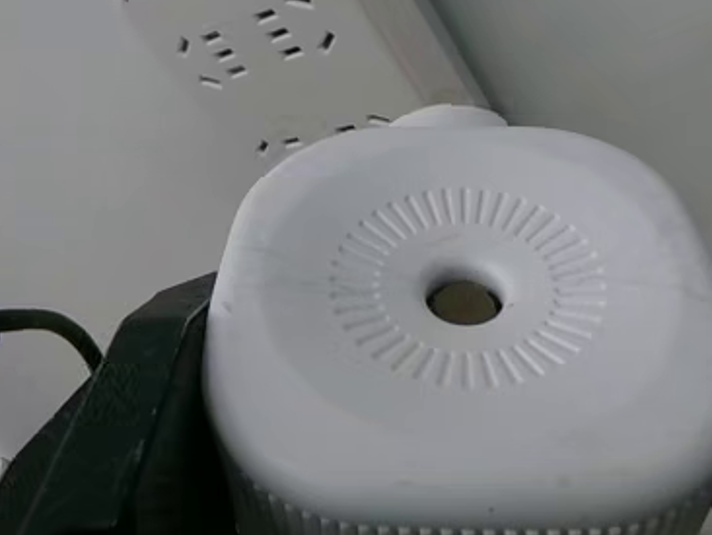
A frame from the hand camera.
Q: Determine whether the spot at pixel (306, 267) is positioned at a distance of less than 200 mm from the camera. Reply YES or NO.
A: YES.
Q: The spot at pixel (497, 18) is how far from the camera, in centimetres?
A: Approximately 22.2 cm.
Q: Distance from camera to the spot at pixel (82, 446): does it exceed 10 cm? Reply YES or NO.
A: NO.
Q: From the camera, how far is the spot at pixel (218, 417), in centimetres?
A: Approximately 7.3 cm.
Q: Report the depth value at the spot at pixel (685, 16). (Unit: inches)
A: Approximately 7.9 in.
